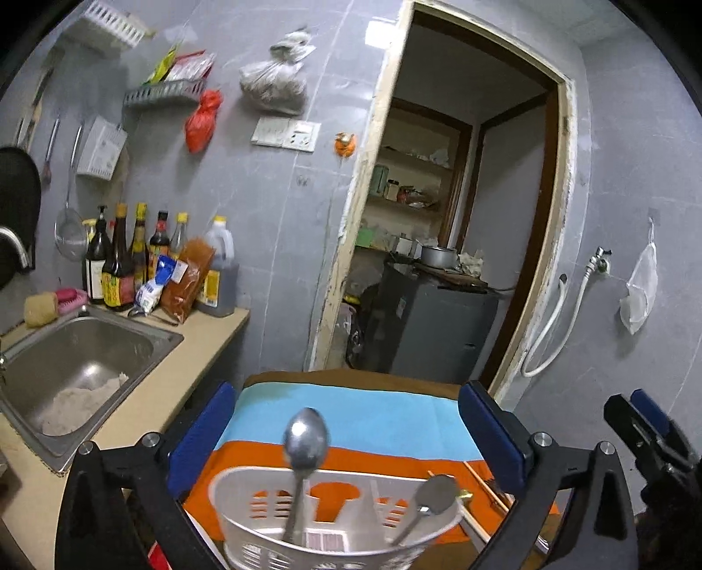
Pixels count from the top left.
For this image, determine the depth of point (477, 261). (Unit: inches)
55.6
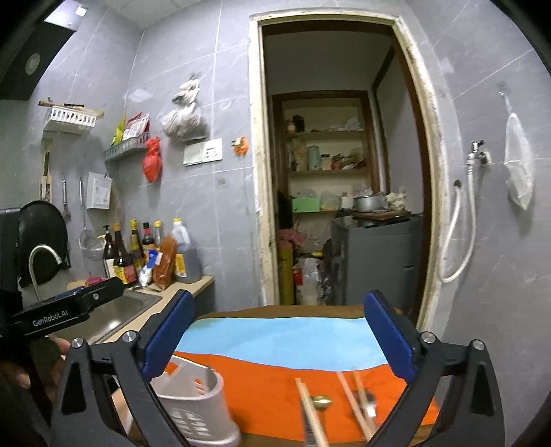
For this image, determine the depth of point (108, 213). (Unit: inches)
30.8
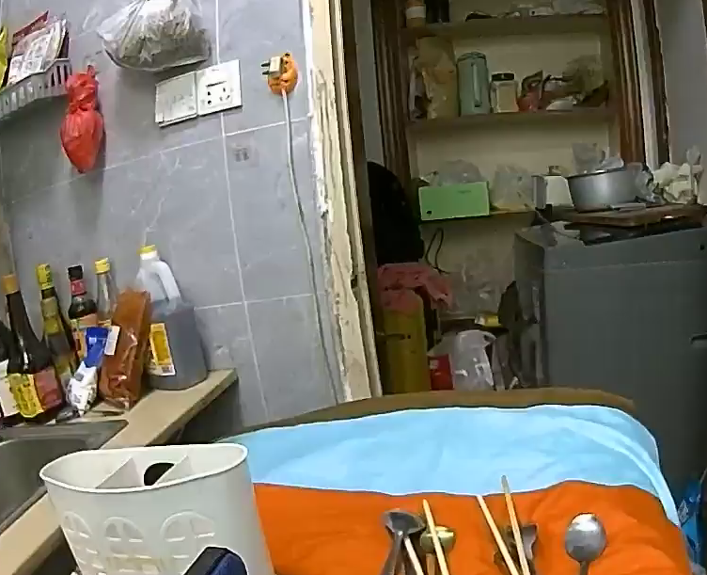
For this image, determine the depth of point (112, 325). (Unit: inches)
39.1
